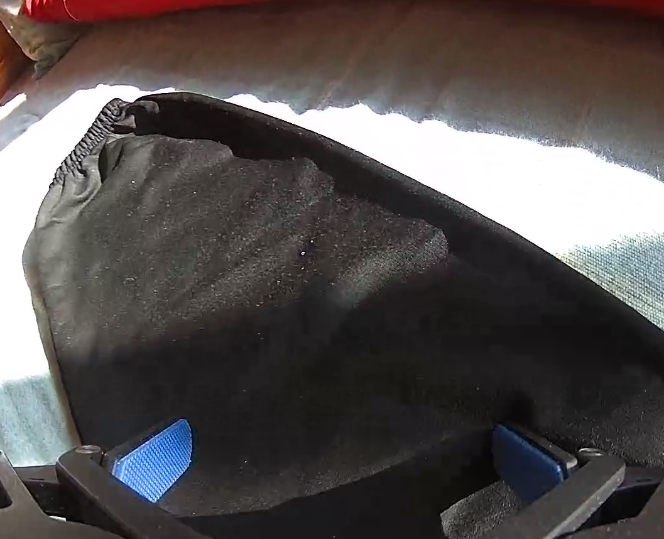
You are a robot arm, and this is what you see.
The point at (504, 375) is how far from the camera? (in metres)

0.149 m.

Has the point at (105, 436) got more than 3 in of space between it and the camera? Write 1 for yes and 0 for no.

1

